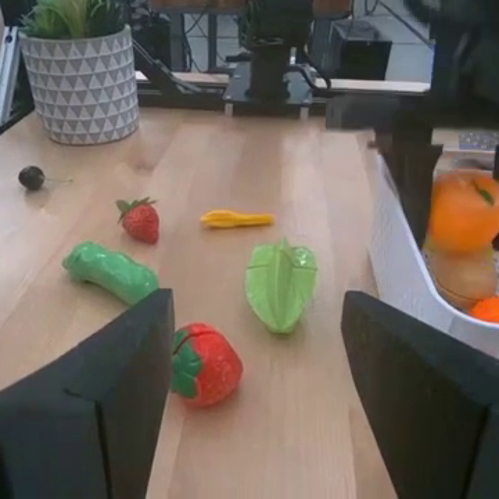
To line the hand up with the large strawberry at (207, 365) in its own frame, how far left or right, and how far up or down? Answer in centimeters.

Shift 1.4cm to the left and 9.0cm down.

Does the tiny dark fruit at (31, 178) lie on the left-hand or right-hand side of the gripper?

The answer is left.

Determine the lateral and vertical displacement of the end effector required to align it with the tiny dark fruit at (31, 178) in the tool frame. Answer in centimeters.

Move the gripper 19.9cm to the left and 4.1cm down.

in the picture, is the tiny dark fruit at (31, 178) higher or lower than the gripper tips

In the picture, the tiny dark fruit at (31, 178) appears higher than the gripper tips.

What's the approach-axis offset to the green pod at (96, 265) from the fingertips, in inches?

The green pod at (96, 265): 8.4in.

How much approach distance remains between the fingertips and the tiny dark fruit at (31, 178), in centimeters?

Roughly 36.4cm ahead of the tips.

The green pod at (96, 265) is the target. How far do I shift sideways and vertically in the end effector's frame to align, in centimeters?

The alignment correction needed for the green pod at (96, 265) in gripper coordinates is 9.7cm to the left and 7.4cm down.

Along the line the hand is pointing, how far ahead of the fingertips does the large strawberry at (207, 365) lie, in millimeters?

Still 111mm.

